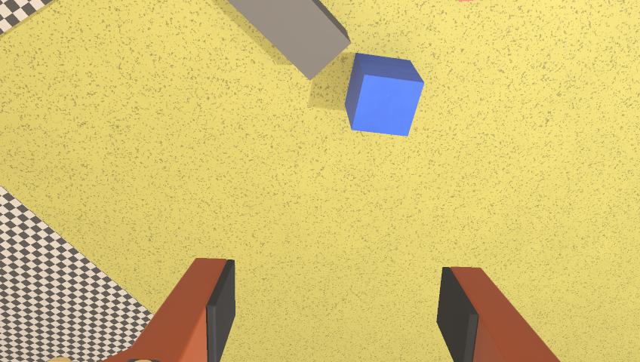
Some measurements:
Seen from the camera, the cube near (383, 94) lies at a depth of 35 centimeters.
The camera's distance to the surface at (296, 137) comes out to 42 centimeters.
Looking at the surface at (1, 284) and the block near (297, 30), what sits nearer the lens is the block near (297, 30).
Measured in 3D, the distance from the cube near (383, 94) to the surface at (296, 137) is 10 centimeters.
Of the surface at (146, 199) and the surface at (307, 76), the more remote from the camera is the surface at (146, 199).
In the comparison between the surface at (407, 2) and the surface at (120, 217), the closer to the camera is the surface at (407, 2).
